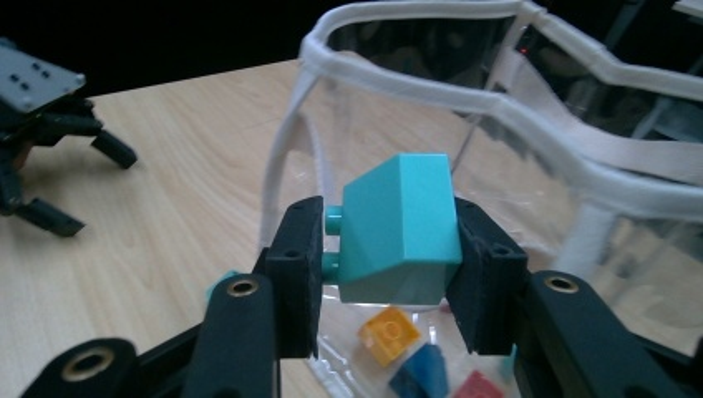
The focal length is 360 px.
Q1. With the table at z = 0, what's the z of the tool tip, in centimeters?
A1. The drop is 19.0 cm.

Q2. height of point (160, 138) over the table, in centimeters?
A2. Its height is 0.0 cm.

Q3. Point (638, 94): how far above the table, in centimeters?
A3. It's 20.0 cm up.

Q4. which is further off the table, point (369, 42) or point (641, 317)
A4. It's point (369, 42).

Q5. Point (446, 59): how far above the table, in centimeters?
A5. It's 17.2 cm up.

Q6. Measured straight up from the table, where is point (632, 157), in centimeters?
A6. It's 15.4 cm up.

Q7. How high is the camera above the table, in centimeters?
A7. It's 26.9 cm up.

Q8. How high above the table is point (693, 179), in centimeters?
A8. Its height is 16.2 cm.

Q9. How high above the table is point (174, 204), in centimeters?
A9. Its height is 0.0 cm.

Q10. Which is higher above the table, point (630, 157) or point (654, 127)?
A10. It's point (654, 127).

